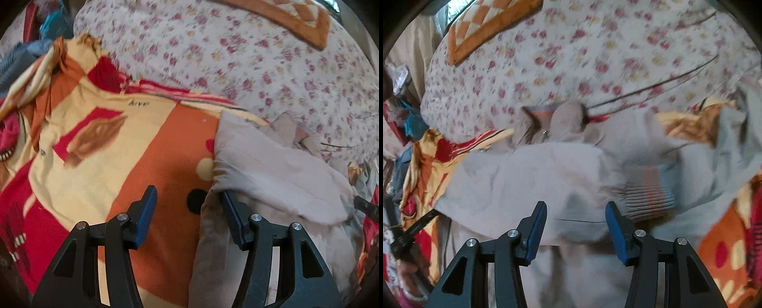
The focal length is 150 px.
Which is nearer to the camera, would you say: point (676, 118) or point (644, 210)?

point (644, 210)

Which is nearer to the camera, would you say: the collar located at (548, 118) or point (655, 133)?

point (655, 133)

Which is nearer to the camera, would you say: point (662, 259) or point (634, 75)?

point (662, 259)

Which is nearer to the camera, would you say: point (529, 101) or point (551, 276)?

point (551, 276)

